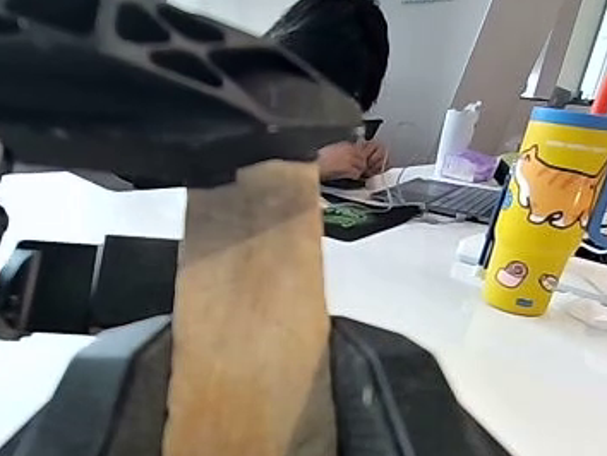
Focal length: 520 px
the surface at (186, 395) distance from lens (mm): 80
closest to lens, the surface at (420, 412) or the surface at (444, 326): surface at (420, 412)
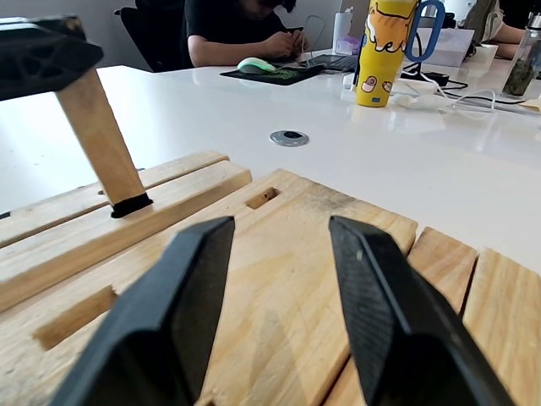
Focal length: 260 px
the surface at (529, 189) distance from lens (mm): 276
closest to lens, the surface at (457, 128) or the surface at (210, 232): surface at (210, 232)
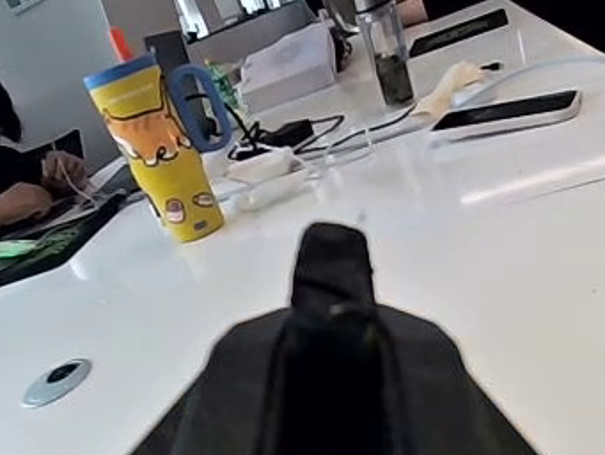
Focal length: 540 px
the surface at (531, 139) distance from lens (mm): 561
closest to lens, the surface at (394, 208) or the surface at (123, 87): surface at (394, 208)
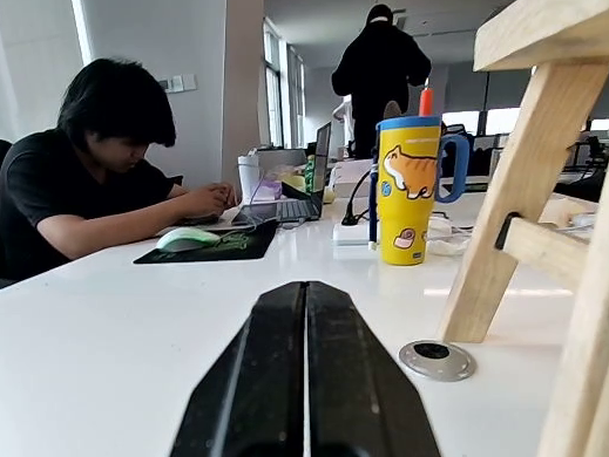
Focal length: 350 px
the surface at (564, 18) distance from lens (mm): 145
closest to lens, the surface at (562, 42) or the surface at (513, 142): surface at (562, 42)
